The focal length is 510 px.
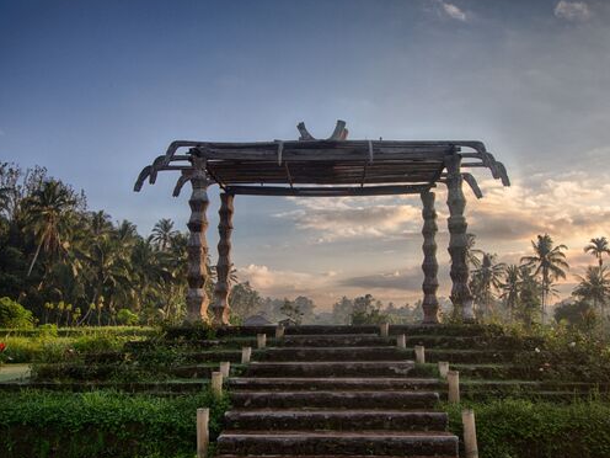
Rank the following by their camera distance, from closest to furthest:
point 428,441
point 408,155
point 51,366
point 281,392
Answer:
point 428,441, point 281,392, point 51,366, point 408,155

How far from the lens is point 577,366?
903 centimetres

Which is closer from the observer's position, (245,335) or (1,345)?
(245,335)

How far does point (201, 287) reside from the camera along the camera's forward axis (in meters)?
11.4

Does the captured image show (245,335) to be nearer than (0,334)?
Yes

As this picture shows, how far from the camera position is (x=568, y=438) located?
22.6 ft

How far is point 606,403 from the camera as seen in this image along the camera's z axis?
779cm

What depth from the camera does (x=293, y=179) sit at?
1380 cm

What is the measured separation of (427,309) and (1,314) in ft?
93.4

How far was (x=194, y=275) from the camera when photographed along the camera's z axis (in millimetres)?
11288

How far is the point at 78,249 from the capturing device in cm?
5234

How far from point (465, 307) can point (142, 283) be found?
52445mm

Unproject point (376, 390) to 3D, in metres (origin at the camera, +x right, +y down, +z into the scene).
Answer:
(1.17, 2.62, 8.16)

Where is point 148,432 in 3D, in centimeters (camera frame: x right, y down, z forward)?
(-226, 294, 728)

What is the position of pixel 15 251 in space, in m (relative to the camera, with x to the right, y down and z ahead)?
(-28.17, 2.22, 49.42)

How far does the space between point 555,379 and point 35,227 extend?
1953 inches

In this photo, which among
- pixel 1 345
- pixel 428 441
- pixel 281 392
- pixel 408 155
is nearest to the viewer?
pixel 428 441

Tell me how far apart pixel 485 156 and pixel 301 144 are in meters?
4.31

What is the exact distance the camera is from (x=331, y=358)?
9.60 meters

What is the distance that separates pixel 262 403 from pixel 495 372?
4.21m

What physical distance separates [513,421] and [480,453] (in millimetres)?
659

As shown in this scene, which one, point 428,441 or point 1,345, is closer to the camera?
point 428,441

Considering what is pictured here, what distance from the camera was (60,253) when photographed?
166 ft
